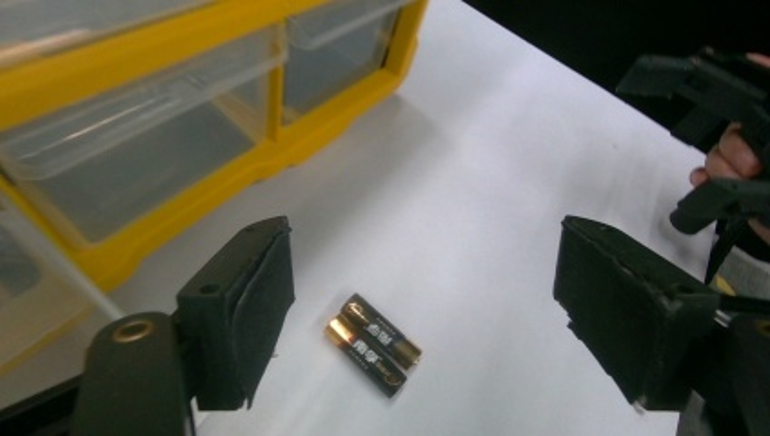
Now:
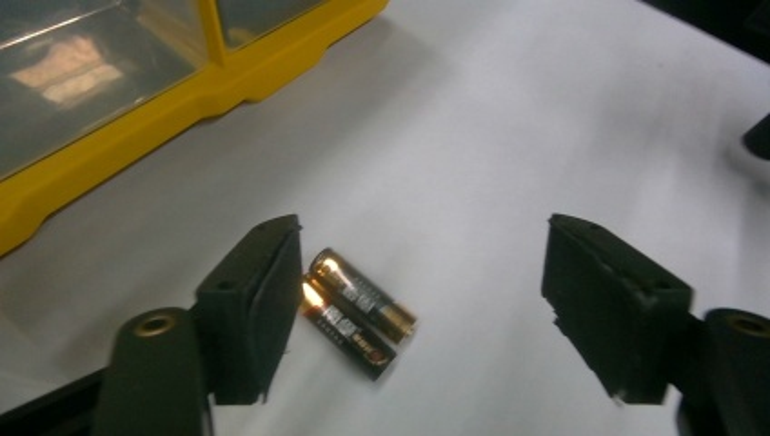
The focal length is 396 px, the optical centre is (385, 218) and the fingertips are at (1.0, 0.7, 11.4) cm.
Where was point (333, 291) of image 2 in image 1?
[360, 328]
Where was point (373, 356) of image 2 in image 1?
[390, 379]
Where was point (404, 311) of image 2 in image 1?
[412, 345]
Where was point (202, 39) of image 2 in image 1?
[264, 122]
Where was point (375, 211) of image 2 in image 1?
[390, 263]
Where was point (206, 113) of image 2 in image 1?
[258, 178]
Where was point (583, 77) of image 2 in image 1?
[554, 153]
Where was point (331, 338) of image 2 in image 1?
[359, 364]
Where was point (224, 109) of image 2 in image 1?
[272, 175]
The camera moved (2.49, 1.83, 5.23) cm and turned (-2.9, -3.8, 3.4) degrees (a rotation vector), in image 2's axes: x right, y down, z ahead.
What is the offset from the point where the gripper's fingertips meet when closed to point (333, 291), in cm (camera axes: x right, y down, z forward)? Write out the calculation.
Match in image 1: (360, 328)
Lens distortion: small
Corrected for the turn = (360, 328) rotated by (2.9, 3.8, -3.4) degrees = (392, 307)
Shift in x = 392 - 333 = 59 px
Pixels from centre = 392 - 385 = 7 px
Depth = (focal length * move right - pixels from centre * move ahead) / shift = (396 * 2.49 - 7 * 5.23) / 59 = (986.04 - 36.61) / 59 = 949.43 / 59 = 16.1 cm
Right of the camera = (x - centre x) * depth / focal length = (333 - 385) * 16.1 / 396 = -2.1 cm
Down from the camera = (y - centre y) * depth / focal length = (291 - 218) * 16.1 / 396 = 3.0 cm
Offset = (right, down, depth) - fingertips = (-2.1, 3.0, 16.1) - (1.0, 0.7, 11.4) = (-3.1, 2.3, 4.7) cm
Would closing now pinch that exact spot? no
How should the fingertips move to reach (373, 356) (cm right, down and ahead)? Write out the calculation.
Match in image 1: (390, 379)
Lens distortion: small
Corrected for the turn = (390, 379) rotated by (2.9, 3.8, -3.4) degrees = (425, 355)
Shift in x = 425 - 373 = 52 px
Pixels from centre = 425 - 385 = 40 px
Depth = (focal length * move right - pixels from centre * move ahead) / shift = (396 * 2.49 - 40 * 5.23) / 52 = (986.04 - 209.2) / 52 = 776.84 / 52 = 14.9 cm
Right of the camera = (x - centre x) * depth / focal length = (373 - 385) * 14.9 / 396 = -0.5 cm
Down from the camera = (y - centre y) * depth / focal length = (356 - 218) * 14.9 / 396 = 5.2 cm
Offset = (right, down, depth) - fingertips = (-0.5, 5.2, 14.9) - (1.0, 0.7, 11.4) = (-1.5, 4.5, 3.5) cm
Would closing now pinch that exact spot? no
